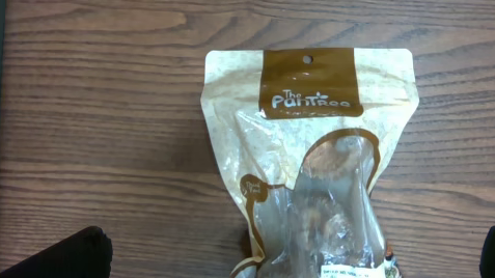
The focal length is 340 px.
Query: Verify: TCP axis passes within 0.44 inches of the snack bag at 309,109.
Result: No.
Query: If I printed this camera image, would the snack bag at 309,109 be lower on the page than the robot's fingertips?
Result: No.
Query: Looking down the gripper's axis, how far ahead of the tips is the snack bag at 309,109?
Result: 5.5 inches.
